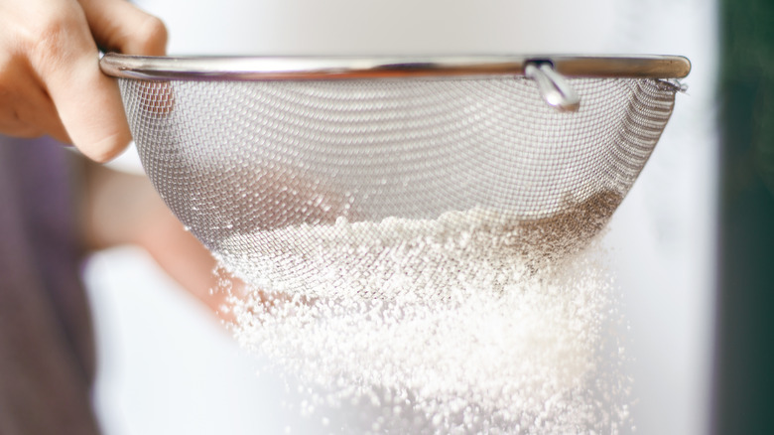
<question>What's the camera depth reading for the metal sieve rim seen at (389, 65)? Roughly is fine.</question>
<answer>21 cm.</answer>
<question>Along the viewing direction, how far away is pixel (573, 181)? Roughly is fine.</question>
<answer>26 cm.</answer>
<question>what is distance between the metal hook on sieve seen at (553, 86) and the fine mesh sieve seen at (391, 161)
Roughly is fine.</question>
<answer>7 cm.</answer>
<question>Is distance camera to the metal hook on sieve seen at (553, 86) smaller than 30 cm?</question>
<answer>Yes.</answer>
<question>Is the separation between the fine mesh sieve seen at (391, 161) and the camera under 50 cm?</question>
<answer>Yes.</answer>
